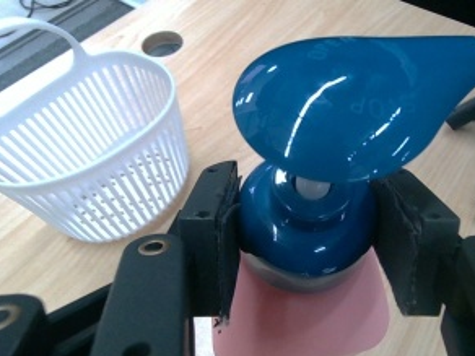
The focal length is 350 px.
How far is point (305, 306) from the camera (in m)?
0.10
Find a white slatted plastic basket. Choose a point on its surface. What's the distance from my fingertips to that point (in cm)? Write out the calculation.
Where the fingertips would meet: at (313, 201), depth ≈ 11.2 cm
White slatted plastic basket: at (75, 153), depth ≈ 29.8 cm
Forward = object depth - fingertip depth = 29.8 - 11.2 = 18.6 cm
Right of the fingertips ≈ -18.5 cm
Down from the fingertips ≈ -3.7 cm
Straight-line distance = sqrt(forward^2 + right^2 + down^2) = sqrt(18.6^2 + (-18.5)^2 + (-3.7)^2) = 26.5 cm
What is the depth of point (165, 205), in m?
0.29
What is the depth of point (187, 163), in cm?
31.2
